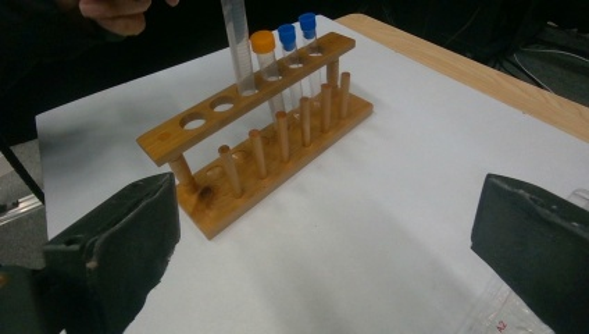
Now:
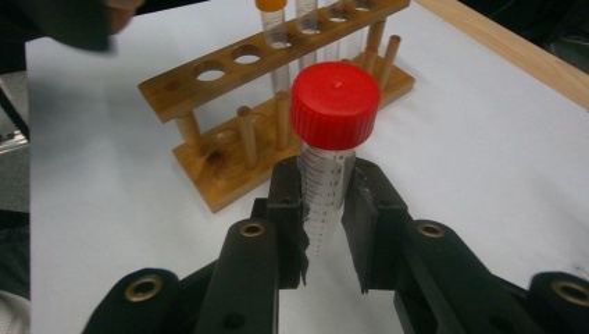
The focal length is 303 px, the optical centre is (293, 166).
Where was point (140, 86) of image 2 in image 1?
[138, 140]
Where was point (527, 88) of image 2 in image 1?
[471, 99]
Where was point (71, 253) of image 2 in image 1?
hidden
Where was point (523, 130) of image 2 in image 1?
[470, 135]
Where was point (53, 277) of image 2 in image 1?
hidden
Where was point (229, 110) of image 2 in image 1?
[216, 151]
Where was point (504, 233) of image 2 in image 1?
[461, 224]
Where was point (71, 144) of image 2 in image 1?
[81, 197]
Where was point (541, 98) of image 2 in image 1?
[483, 106]
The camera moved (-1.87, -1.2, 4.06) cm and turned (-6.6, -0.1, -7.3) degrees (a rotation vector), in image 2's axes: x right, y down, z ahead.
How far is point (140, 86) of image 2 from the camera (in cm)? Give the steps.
Match in image 1: (138, 140)
Lens distortion: small
With the camera's turn undone = (138, 140) rotated by (6.6, 0.1, 7.3) degrees = (142, 84)
Parallax in x = 142 - 140 = 2 px, too small to triangulate
Depth ~ 19.3 cm
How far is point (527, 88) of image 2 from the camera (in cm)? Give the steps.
Match in image 1: (471, 99)
Lens distortion: small
With the camera's turn undone = (471, 99) rotated by (6.6, 0.1, 7.3) degrees = (486, 86)
Parallax in x = 486 - 527 = -41 px
Pixels from centre = 486 - 293 = 193 px
Depth = (focal length * move right - pixels from centre * move ahead) / parallax = (303 * (-1.87) - 193 * 4.06) / (-41) = (-566.61 - 783.58) / (-41) = -1350.19 / (-41) = 32.9 cm
